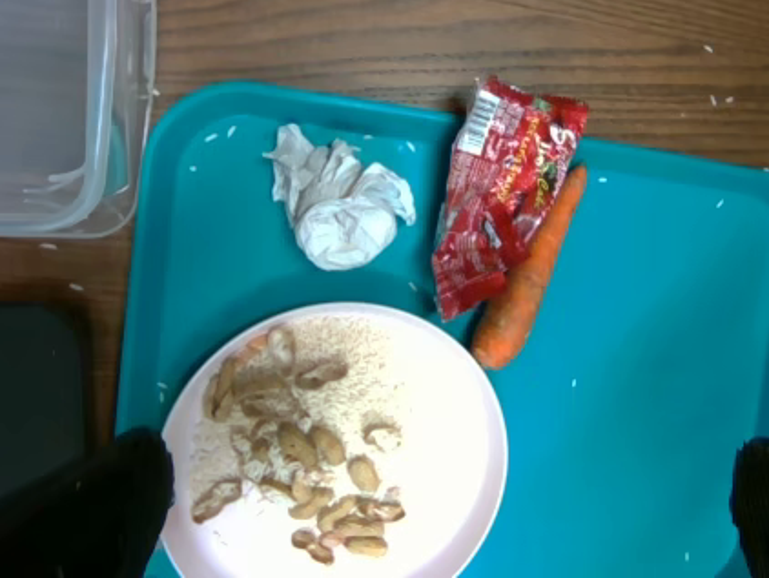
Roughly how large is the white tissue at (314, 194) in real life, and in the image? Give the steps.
Real size ≈ 7.1 cm
Edge pixels: (273, 169), (390, 240)
Apparent size = √((390 − 273)² + (240 − 169)²) = 137 px
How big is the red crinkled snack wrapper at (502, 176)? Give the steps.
Real size ≈ 12.8 cm
Edge pixels: (445, 320), (535, 94)
Apparent size = √((535 − 445)² + (320 − 94)²) = 243 px
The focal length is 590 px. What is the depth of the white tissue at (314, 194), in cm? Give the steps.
Distance from the camera = focal length × real size / apparent size = 590 × 7.1 / 137 = 30.6 cm
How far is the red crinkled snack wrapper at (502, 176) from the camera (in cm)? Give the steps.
Distance from the camera = focal length × real size / apparent size = 590 × 12.8 / 243 = 31.1 cm
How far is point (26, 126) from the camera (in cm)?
28.5
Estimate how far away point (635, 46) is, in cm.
36.9
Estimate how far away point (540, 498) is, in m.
0.370
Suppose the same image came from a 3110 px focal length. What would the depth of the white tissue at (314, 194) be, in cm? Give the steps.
Distance from the camera = focal length × real size / apparent size = 3110 × 7.1 / 137 = 161.2 cm
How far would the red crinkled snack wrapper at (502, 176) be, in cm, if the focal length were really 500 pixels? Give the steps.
Distance from the camera = focal length × real size / apparent size = 500 × 12.8 / 243 = 26.3 cm
